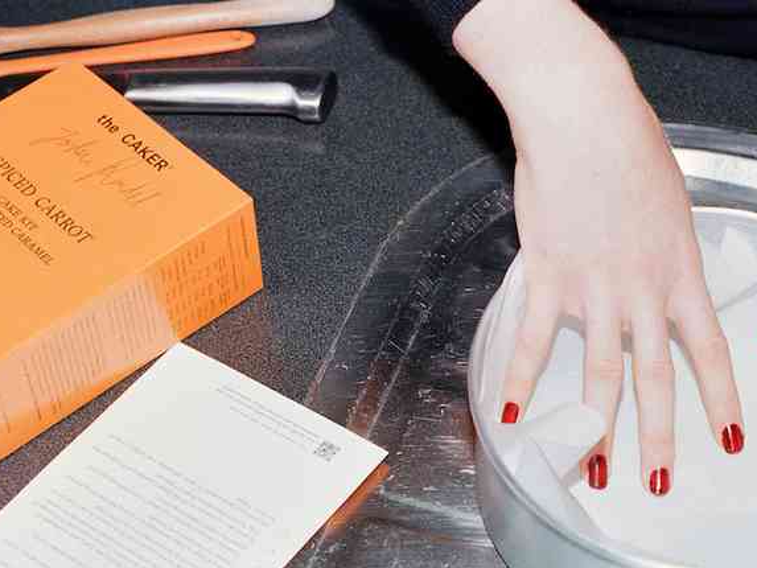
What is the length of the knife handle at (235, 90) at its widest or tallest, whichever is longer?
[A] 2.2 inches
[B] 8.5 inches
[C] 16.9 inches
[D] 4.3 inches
D
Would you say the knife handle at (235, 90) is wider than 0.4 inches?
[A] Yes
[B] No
A
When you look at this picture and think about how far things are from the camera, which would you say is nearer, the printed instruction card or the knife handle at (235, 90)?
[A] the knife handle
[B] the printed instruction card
B
